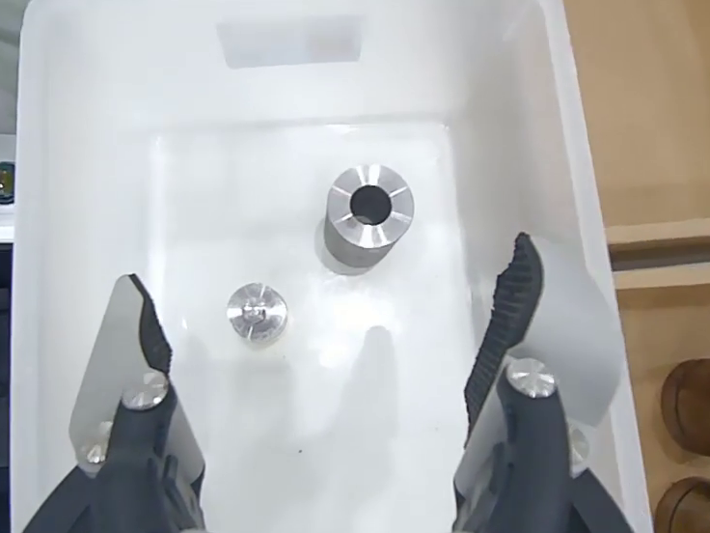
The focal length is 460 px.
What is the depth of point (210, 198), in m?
0.249
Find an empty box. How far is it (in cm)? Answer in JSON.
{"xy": [615, 15], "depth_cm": 28.2}
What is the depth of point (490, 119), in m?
0.217
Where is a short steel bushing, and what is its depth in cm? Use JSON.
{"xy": [370, 225], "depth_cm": 20.0}
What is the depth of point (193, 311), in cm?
23.8
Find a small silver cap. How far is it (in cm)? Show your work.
Location: (259, 312)
Edge pixels: (236, 291), (280, 336)
Size in the image = sqrt((280 - 236)**2 + (336 - 291)**2) = 63 px
Physical size ~ 2.6 cm
Depth = focal length * physical size / size in the image = 460 * 2.6 / 63 = 19.0 cm
